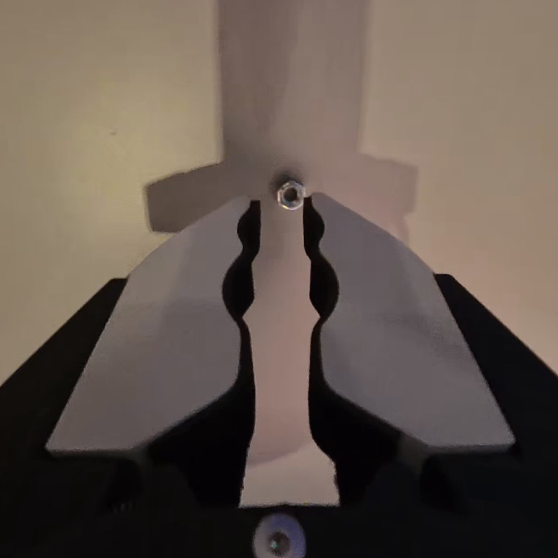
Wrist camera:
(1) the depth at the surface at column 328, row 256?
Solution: Roughly 0.102 m.
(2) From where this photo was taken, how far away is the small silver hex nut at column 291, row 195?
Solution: Roughly 0.161 m.
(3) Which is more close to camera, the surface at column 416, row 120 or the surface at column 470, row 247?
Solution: It looks like the surface at column 416, row 120 is nearer.
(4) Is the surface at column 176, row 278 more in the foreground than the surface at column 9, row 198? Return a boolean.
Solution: True
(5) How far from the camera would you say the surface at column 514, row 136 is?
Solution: Somewhere near 0.165 m.
